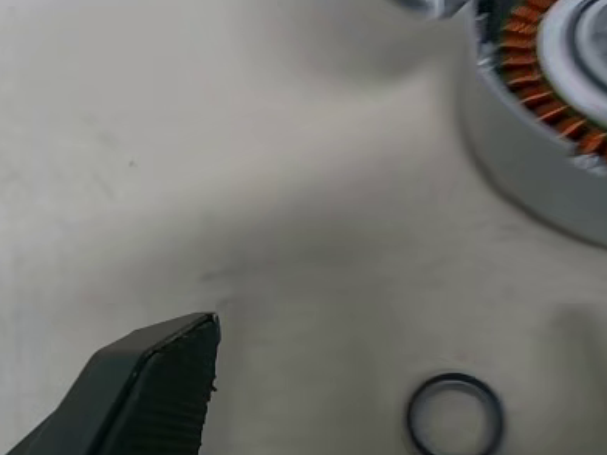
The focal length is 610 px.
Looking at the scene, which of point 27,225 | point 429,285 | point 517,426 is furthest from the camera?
point 27,225

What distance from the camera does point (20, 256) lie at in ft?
0.494

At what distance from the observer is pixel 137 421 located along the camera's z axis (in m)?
0.069

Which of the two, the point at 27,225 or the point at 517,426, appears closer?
the point at 517,426

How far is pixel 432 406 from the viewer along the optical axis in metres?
0.113

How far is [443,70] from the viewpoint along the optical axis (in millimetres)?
169

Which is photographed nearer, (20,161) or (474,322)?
(474,322)

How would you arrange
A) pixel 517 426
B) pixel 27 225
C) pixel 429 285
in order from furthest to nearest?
pixel 27 225, pixel 429 285, pixel 517 426

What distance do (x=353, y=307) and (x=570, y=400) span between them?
0.047 metres

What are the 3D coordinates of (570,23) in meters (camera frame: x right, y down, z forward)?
(0.063, -0.048, 0.141)

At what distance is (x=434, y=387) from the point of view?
0.378 ft

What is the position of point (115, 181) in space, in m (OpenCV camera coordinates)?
(-0.047, -0.011, 0.160)

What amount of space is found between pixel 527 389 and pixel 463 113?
7.7 centimetres

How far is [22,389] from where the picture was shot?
129 mm

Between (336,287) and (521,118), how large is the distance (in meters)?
0.052

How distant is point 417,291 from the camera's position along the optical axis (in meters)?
0.129

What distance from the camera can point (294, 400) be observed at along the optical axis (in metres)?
0.118

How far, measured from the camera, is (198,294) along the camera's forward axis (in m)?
0.137

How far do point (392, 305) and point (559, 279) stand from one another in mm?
37

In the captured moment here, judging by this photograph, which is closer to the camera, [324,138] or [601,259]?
[601,259]

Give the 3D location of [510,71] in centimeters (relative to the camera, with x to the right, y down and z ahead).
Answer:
(4.7, -3.6, 13.8)

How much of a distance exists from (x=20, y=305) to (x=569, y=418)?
119 millimetres

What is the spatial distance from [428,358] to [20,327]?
88 millimetres
